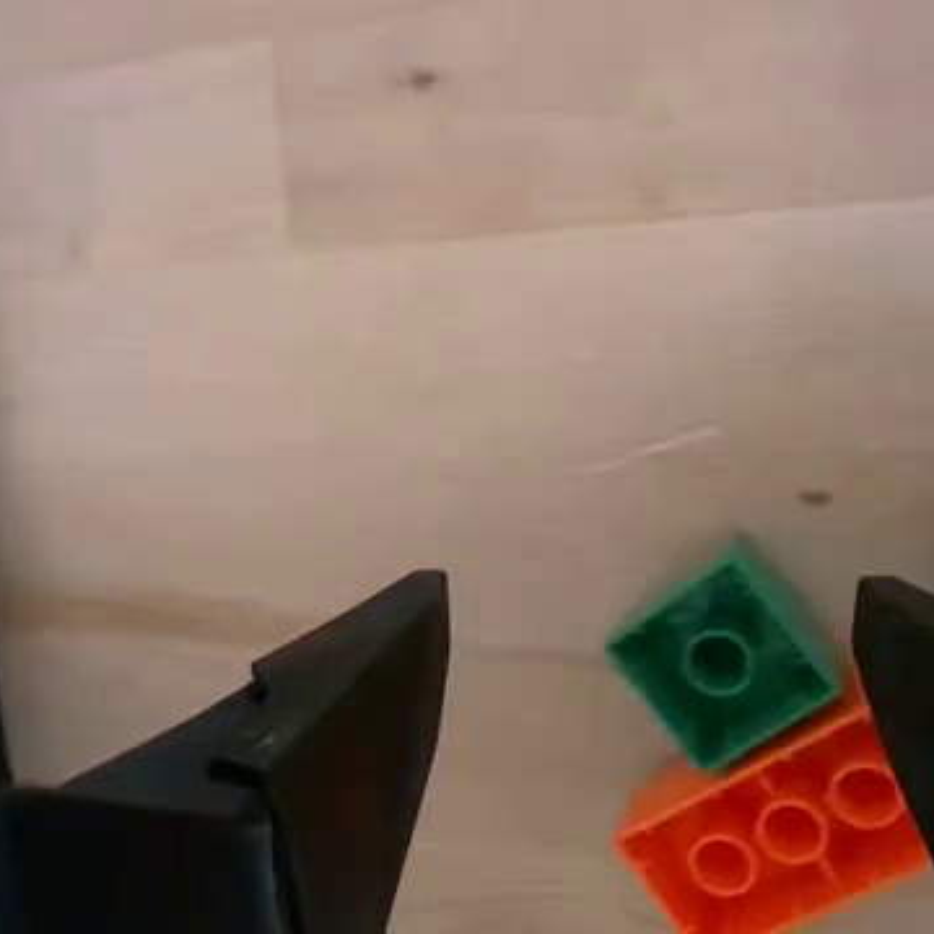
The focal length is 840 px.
Alignment check: must the orange block at x=771, y=818 move left or right in the picture to be in line with the fixed gripper?
left

Keeping the gripper still, would the small square green block at x=717, y=660 need to go left to be in line with it?
yep

With the small square green block at x=717, y=660 as the fixed target, is the orange block at x=771, y=818 moved down or up in the image?
up

